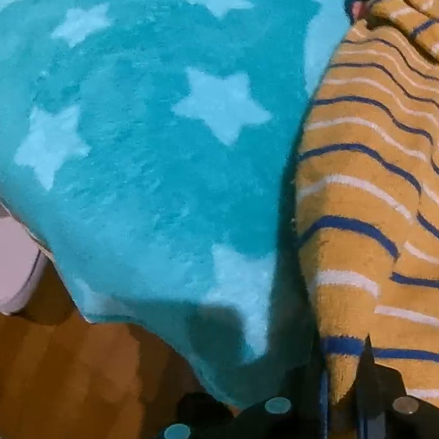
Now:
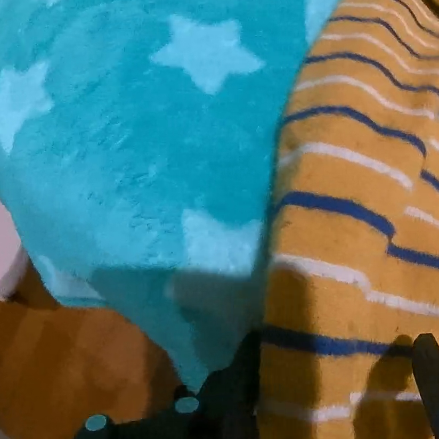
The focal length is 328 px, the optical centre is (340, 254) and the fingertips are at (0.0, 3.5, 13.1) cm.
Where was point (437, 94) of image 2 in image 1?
[427, 136]
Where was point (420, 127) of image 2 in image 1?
[415, 167]
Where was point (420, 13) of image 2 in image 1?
[410, 54]
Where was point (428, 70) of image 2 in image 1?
[419, 112]
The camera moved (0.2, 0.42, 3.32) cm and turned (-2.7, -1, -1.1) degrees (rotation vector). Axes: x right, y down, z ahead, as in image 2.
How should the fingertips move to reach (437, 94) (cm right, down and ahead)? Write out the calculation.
In image 1: (427, 136)
Lens distortion: too large to triangulate
Depth ≈ 14.8 cm
Right of the camera ≈ 5.0 cm
Down from the camera ≈ -8.2 cm
From the fingertips = (right, down, depth) - fingertips = (5.0, -8.2, 14.8) - (0.0, 3.5, 13.1) = (5.0, -11.7, 1.7) cm
Would the fingertips close on that exact spot? no
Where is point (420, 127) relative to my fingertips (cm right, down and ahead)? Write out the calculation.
In image 1: (415, 167)
Lens distortion: too large to triangulate
Depth ≈ 13.7 cm
Right of the camera ≈ 3.6 cm
Down from the camera ≈ -5.8 cm
From the fingertips = (right, down, depth) - fingertips = (3.6, -5.8, 13.7) - (0.0, 3.5, 13.1) = (3.6, -9.3, 0.6) cm
Would the fingertips close on that exact spot? no
